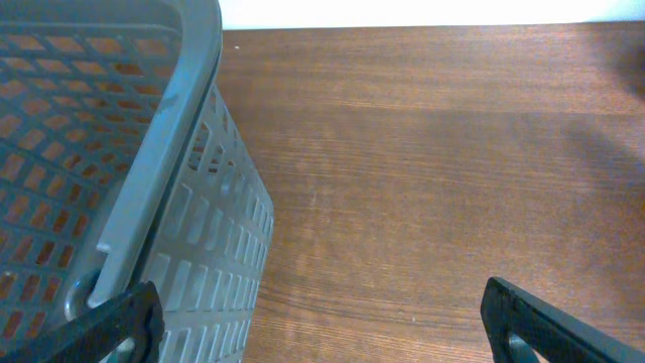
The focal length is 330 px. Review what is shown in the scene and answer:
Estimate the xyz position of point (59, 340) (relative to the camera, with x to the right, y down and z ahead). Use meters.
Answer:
(-0.052, 0.031, 0.064)

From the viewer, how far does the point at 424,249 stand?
370 millimetres

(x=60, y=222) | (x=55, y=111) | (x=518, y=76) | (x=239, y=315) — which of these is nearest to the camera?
(x=239, y=315)

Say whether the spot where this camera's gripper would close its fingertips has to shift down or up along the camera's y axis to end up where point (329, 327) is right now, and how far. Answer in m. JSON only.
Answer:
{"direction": "down", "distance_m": 0.123}

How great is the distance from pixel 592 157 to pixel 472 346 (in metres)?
0.259

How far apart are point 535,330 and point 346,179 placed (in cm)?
34.8

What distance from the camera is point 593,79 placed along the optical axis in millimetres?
415

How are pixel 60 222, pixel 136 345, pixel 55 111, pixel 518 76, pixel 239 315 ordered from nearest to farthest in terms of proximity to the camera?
pixel 136 345 < pixel 239 315 < pixel 55 111 < pixel 60 222 < pixel 518 76

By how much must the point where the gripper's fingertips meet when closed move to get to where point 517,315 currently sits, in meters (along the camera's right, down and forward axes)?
(0.047, -0.002, -0.018)

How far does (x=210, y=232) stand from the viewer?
0.210m

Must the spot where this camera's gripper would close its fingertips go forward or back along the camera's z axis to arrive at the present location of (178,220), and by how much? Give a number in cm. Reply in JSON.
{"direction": "forward", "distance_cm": 7.4}

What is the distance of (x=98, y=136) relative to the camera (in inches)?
14.88

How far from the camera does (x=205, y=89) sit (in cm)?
14.1

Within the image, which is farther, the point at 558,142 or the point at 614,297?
the point at 558,142

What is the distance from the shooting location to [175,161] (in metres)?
0.130

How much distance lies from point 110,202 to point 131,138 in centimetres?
10.5

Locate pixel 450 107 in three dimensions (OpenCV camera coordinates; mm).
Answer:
(169, -100, 433)

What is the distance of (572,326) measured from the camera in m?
0.068

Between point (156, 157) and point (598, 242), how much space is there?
42.4cm

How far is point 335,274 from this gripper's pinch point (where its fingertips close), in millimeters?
289

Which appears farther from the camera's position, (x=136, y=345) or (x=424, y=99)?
(x=424, y=99)

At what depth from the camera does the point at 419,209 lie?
388 mm

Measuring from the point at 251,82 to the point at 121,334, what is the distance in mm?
472

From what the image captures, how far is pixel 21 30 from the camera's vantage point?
9.36 inches

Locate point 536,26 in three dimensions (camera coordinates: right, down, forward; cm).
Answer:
(30.1, -22.1, 45.8)

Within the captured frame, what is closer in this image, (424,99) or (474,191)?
(474,191)

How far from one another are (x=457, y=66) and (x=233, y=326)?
42.9 cm
